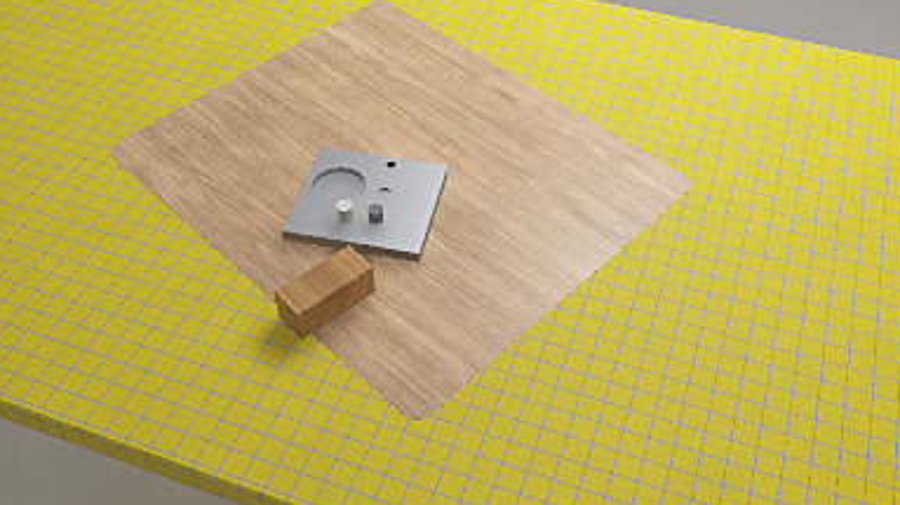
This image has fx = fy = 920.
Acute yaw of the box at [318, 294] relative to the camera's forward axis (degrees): 49
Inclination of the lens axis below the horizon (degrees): 49
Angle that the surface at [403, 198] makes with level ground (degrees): 1
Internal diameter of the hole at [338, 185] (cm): 5
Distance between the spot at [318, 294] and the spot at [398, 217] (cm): 11
